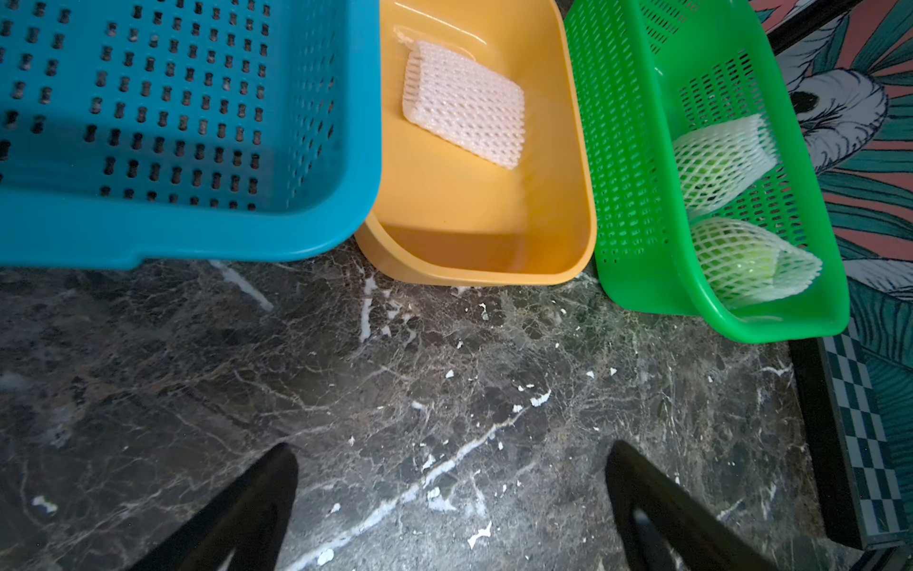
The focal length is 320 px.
Prompt: The orange tub at 467,222 vs. the blue basket at 191,120 — which is nearer the gripper? Reply in plain English.
Response: Closest is the orange tub.

